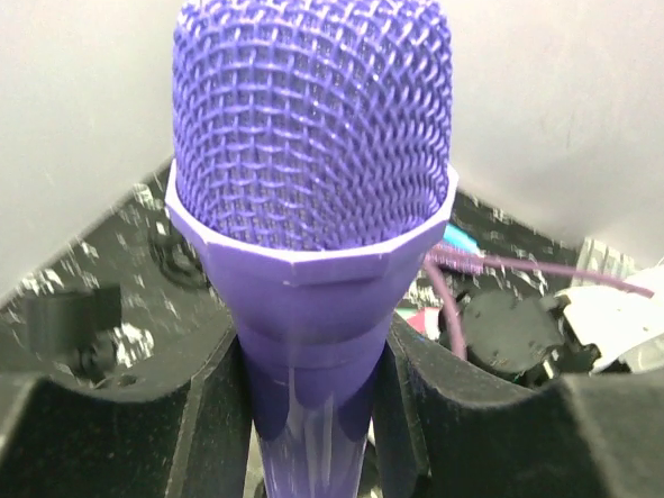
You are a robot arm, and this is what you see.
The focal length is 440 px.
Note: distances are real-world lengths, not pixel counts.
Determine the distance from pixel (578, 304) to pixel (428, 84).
366 mm
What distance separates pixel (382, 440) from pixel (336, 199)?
64 mm
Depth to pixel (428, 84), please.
61 mm
